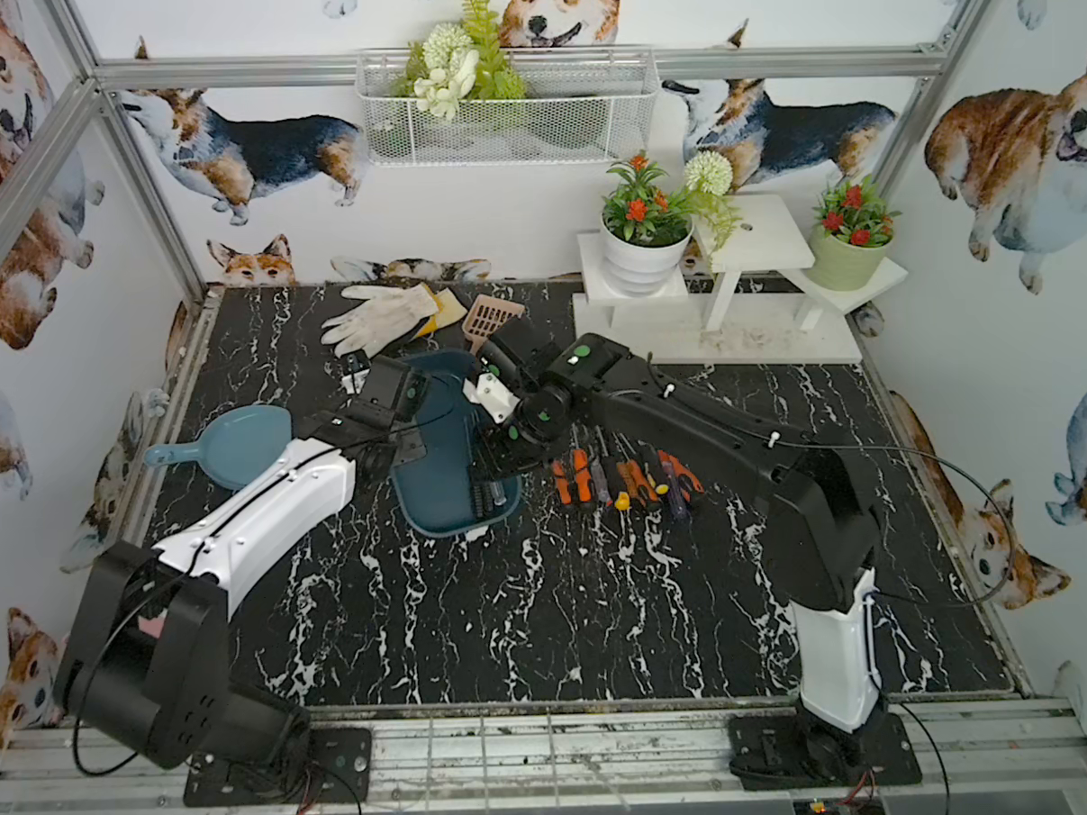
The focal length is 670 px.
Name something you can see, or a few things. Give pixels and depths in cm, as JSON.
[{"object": "small orange handle screwdriver", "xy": [638, 475], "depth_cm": 96.7}, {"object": "blue dustpan scoop", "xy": [226, 447], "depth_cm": 102.9}, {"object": "white pot red flowers", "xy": [646, 228], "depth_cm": 88.9}, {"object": "yellow sponge", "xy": [449, 307], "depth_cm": 119.1}, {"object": "green pot red flowers", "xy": [849, 239], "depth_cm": 93.8}]
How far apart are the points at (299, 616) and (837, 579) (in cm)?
64.2
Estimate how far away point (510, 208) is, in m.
1.139
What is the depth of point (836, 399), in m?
1.077
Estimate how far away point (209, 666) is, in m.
0.444
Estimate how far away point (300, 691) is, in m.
0.804
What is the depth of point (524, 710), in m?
0.805
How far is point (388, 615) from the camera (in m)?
0.865
